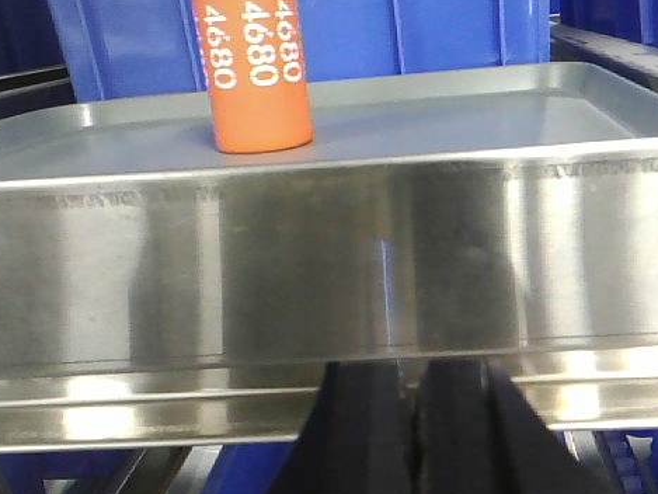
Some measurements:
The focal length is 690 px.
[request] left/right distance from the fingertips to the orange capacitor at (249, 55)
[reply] Left 6.8 cm
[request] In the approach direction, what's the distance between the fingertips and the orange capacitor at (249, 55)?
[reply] Around 21.6 cm
